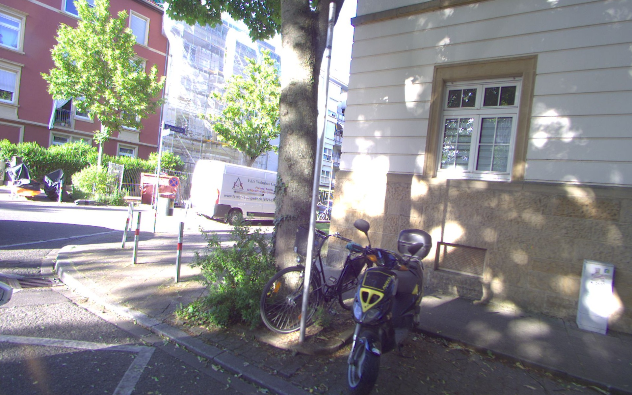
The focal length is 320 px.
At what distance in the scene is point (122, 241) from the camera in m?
7.68

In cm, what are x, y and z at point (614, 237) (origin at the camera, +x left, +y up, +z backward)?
(-421, -43, -460)

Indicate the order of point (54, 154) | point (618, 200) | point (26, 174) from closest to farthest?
point (618, 200) < point (26, 174) < point (54, 154)

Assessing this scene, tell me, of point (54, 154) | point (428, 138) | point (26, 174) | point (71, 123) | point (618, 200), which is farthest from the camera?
point (71, 123)

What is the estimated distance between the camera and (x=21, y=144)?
20763 millimetres

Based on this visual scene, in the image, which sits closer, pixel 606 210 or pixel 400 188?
pixel 606 210

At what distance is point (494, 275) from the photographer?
5.38 m

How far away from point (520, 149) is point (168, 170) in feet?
69.1

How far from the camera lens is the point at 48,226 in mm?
8602

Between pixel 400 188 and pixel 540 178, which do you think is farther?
pixel 400 188

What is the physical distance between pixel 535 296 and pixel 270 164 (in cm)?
3323

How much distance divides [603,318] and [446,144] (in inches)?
135

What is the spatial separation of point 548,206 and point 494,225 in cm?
80

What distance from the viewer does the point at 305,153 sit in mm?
3980

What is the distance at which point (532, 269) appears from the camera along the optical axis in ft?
16.7

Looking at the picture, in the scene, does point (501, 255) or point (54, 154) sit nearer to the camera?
point (501, 255)

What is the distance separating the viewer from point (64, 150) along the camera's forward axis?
19581 millimetres

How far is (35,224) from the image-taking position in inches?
338

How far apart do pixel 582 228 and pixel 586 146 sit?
118 centimetres

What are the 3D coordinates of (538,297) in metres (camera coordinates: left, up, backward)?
(-3.43, -1.36, -5.06)

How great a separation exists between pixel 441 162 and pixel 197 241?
244 inches

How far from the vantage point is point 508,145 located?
5.60m

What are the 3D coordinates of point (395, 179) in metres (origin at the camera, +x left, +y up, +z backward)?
(-1.50, 0.49, -6.27)
